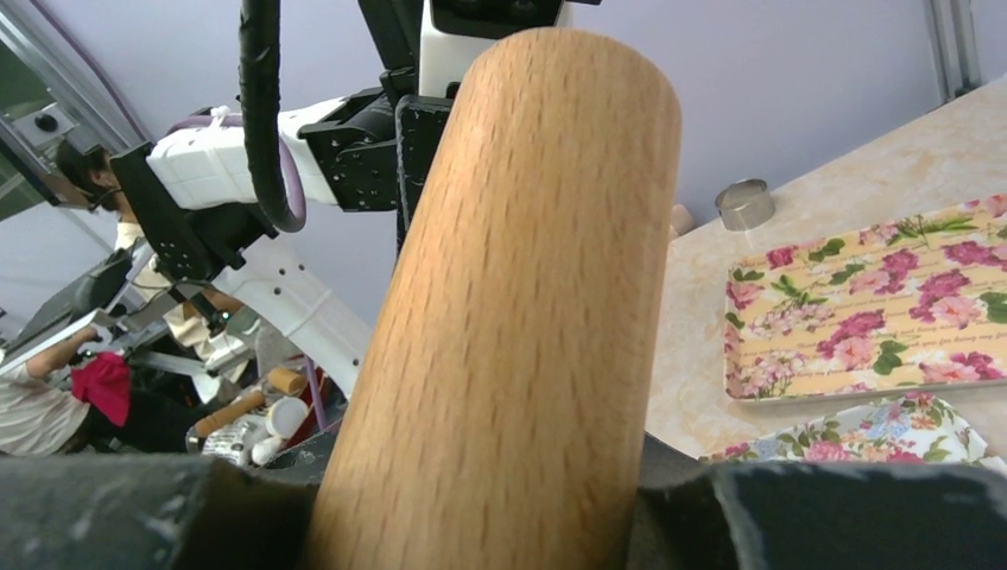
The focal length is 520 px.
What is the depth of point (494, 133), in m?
0.10
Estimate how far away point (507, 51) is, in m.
0.11
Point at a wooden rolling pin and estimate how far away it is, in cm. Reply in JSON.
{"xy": [480, 475], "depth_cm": 6.7}
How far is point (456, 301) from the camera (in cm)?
7.9
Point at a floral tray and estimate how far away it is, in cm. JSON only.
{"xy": [865, 311], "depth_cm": 46.7}
